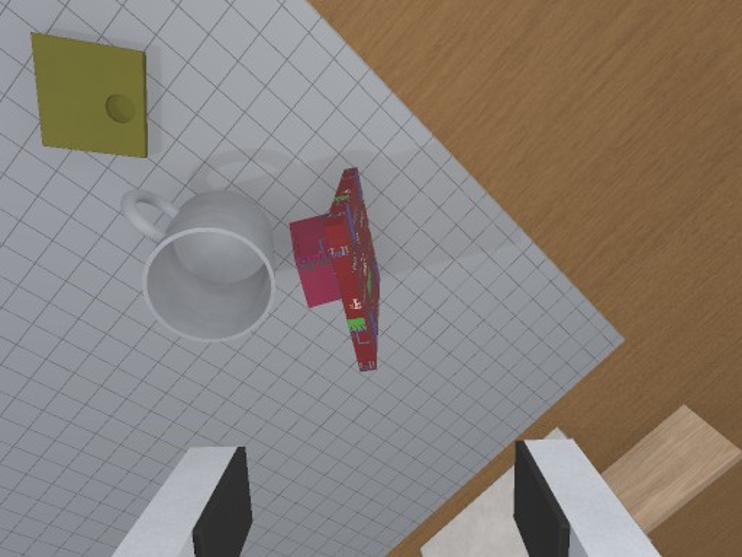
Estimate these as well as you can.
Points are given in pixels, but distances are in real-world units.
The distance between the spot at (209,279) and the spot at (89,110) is 16.2 cm.
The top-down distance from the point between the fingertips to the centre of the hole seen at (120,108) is 15.3 cm.
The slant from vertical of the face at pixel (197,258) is 90 deg.
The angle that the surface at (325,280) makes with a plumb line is 90 deg.
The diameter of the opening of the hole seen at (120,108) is 2.1 cm.
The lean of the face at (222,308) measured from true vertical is 0 deg.
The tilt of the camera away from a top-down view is 27 deg.
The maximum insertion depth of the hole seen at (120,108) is 0.6 cm.
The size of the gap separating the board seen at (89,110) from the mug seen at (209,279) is 2.8 cm.
